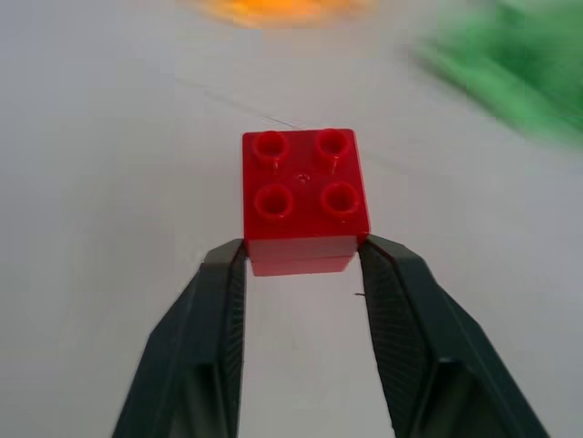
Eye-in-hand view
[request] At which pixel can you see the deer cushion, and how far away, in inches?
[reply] This photo doesn't show any deer cushion.
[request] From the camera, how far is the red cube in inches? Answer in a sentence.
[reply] The distance between the camera and the red cube comes out to 3.6 inches.
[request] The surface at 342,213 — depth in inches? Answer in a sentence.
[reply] From the lens, the surface at 342,213 is about 3.4 inches away.
